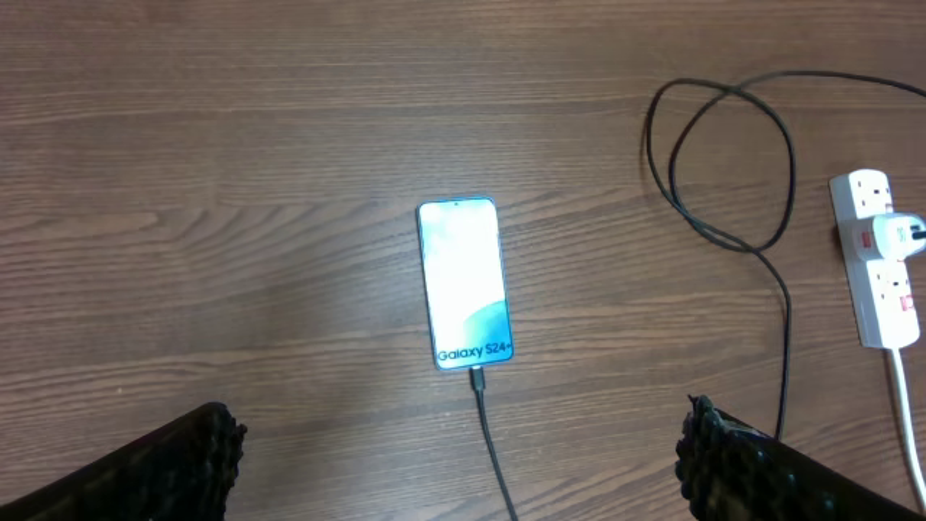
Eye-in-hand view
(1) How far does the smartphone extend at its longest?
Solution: It's 15.6cm long.
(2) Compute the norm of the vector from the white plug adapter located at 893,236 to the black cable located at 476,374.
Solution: Approximately 47.7cm.
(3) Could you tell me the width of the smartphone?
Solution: Somewhere near 7.5cm.
